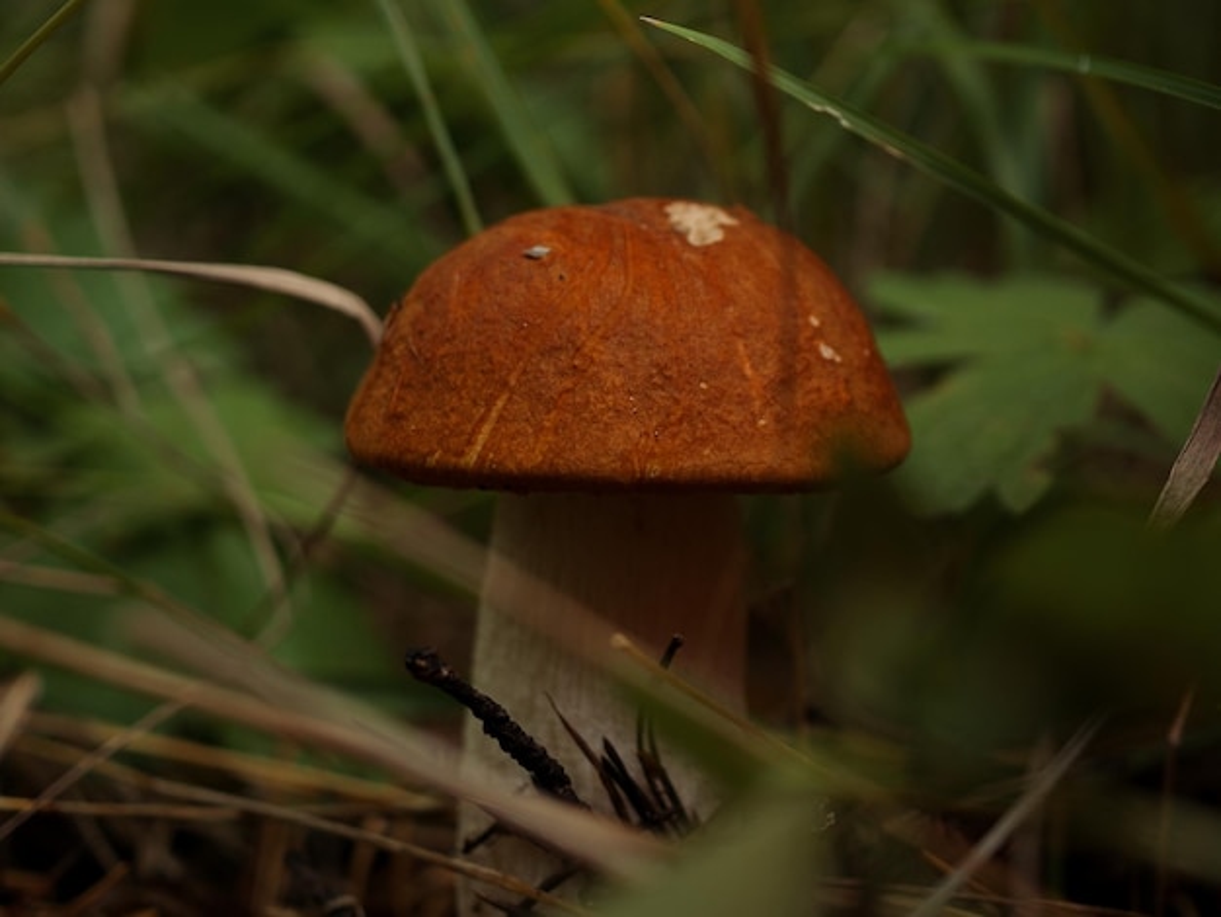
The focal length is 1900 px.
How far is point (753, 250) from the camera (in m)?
0.281
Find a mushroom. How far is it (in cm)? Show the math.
Location: (623, 439)
Edge pixels: (494, 861), (699, 205)
Size in the image = √((699 - 494)² + (861 - 205)²) = 687 px
Physical size ≈ 9.8 cm
Distance = focal length × physical size / size in the image = 1900 × 9.8 / 687 = 27.1 cm
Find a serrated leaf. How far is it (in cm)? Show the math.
Location: (991, 381)
Edge pixels: (974, 502), (1003, 281)
Size in the image = √((1003 - 974)² + (502 - 281)²) = 223 px
Physical size ≈ 3.8 cm
Distance = focal length × physical size / size in the image = 1900 × 3.8 / 223 = 32.4 cm
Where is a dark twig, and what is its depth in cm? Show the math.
Location: (496, 724)
Edge pixels: (414, 650), (586, 806)
Size in the image = √((586 - 414)² + (806 - 650)²) = 232 px
Physical size ≈ 3.1 cm
Distance = focal length × physical size / size in the image = 1900 × 3.1 / 232 = 25.4 cm
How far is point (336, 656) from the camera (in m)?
0.388
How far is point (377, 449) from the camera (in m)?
0.273
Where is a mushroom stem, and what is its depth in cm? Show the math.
Location: (625, 596)
Edge pixels: (469, 912), (675, 494)
Size in the image = √((675 - 469)² + (912 - 494)²) = 466 px
Physical size ≈ 7.3 cm
Distance = focal length × physical size / size in the image = 1900 × 7.3 / 466 = 29.8 cm
